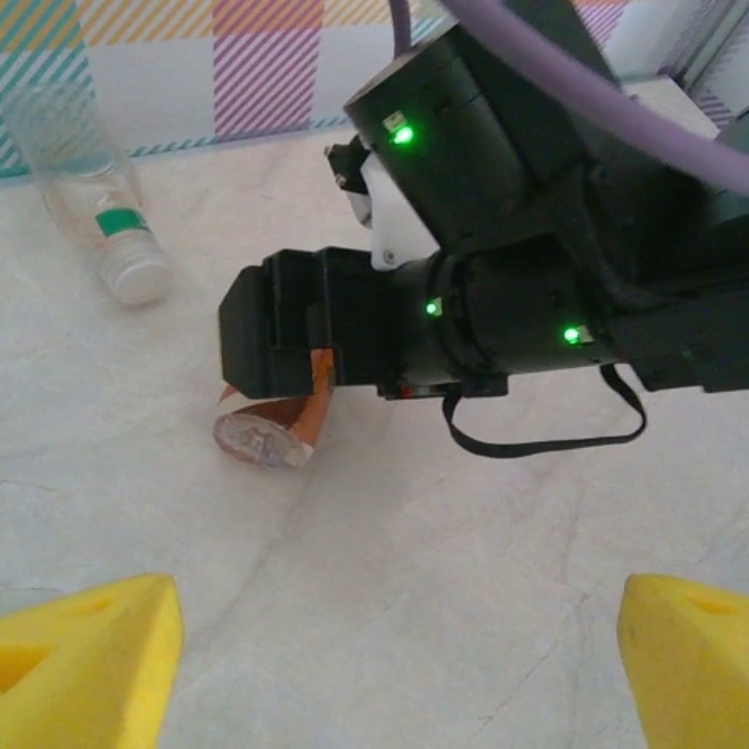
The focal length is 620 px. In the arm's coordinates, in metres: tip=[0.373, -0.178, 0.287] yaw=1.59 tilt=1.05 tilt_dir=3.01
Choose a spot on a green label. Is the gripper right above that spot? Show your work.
Green label: pixel (117, 219)
Where the gripper would land: (271, 723)
Gap right in the picture ≈ -0.127 m
Gap up in the picture ≈ 0.269 m
Picture right, in the arm's axes = (cos(yaw), sin(yaw)) = (cos(1.59), sin(1.59)) = (-0.019, 1.000)
Picture up, in the arm's axes = (-sin(yaw), cos(yaw)) = (-1.000, -0.019)
Move = gap right × picture right + gap up × picture up = -0.127 × (-0.019, 1.000) + 0.269 × (-1.000, -0.019) = (-0.267, -0.132) m
Target = tip + move = (0.373, -0.178) + (-0.267, -0.132) = (0.106, -0.310) m
Length of the move = √((-0.267)² + (-0.132)²) = 0.298 m
Lined up (within 0.02 m)? 0.298 ≥ 0.02, so no
